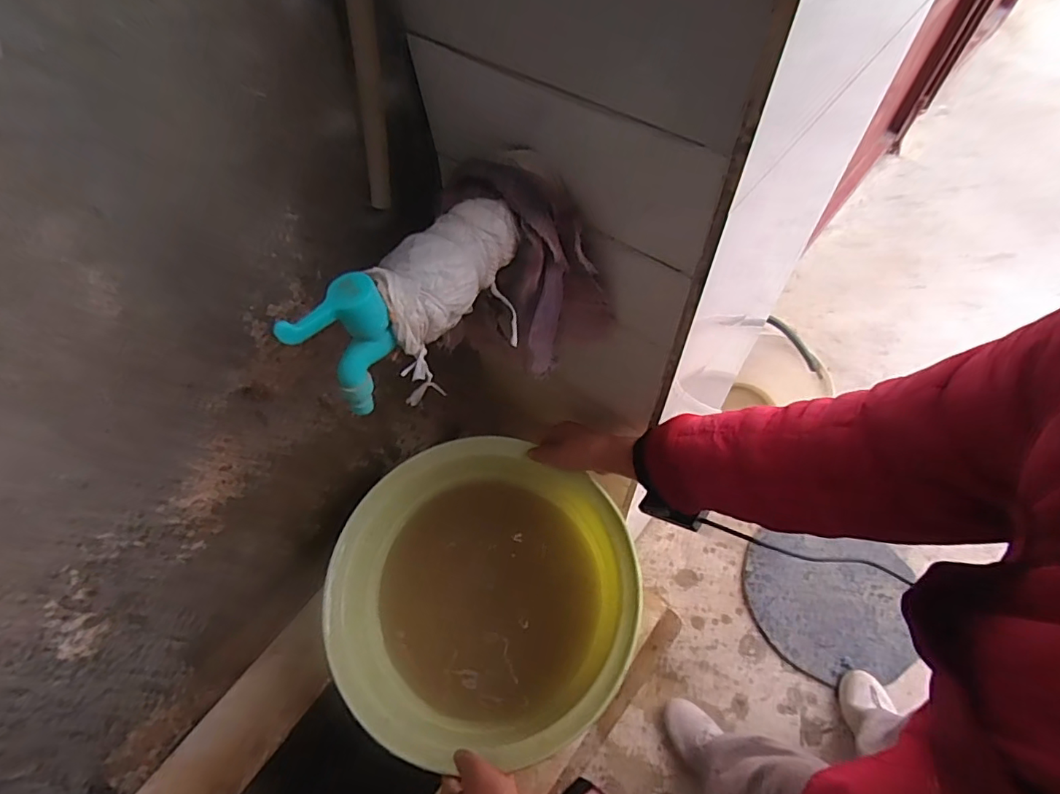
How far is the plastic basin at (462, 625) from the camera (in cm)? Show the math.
Edge pixels: (498, 436), (498, 768)
Physical size ≈ 40.1 cm
Size in pixels = 768 − 436 = 332 px
Focal length ≈ 530 px
Distance from the camera = focal length × physical size ÷ size in pixels = 530 × 40.1 ÷ 332 = 64.0 cm
